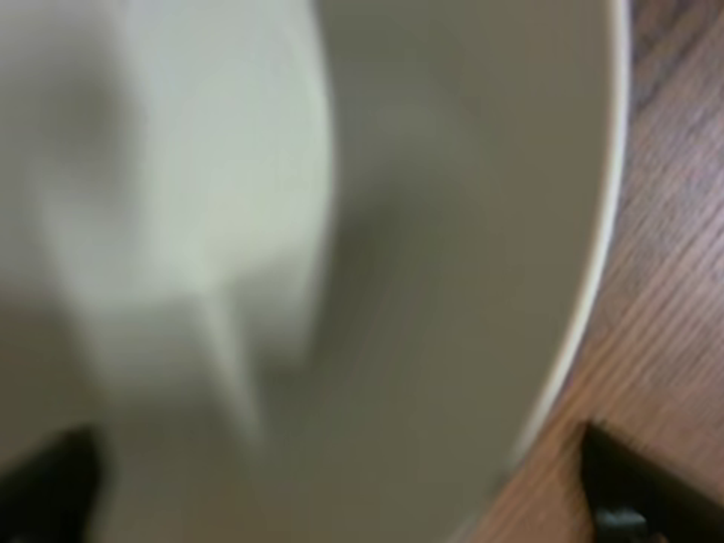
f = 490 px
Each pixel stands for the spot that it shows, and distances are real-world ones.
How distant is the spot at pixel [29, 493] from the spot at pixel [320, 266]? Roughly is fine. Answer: approximately 7 centimeters
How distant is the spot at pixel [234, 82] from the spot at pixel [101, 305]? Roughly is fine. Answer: approximately 6 centimeters
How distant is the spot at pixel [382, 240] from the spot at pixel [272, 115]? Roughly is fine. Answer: approximately 4 centimeters
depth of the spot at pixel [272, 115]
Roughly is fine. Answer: approximately 11 centimeters
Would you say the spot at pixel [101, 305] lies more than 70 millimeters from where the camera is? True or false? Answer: true
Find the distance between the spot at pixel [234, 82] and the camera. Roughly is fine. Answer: approximately 11 centimeters
